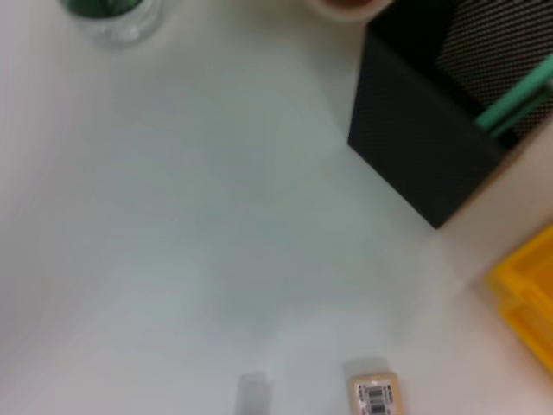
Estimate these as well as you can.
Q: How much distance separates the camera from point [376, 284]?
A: 27.6 centimetres.
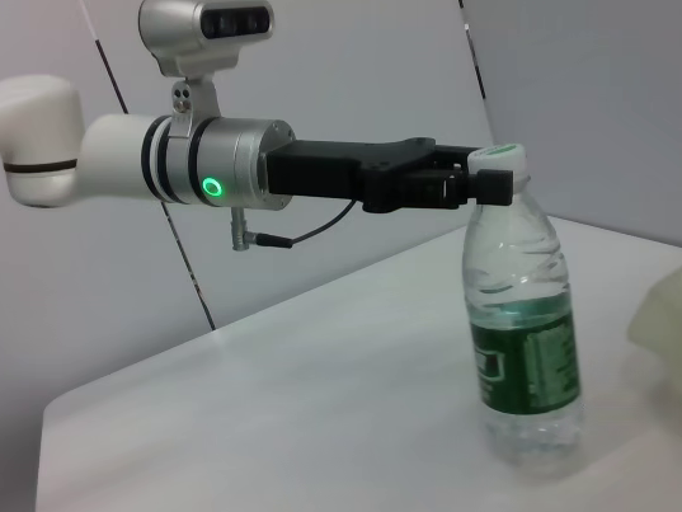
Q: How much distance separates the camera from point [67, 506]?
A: 61.7 centimetres.
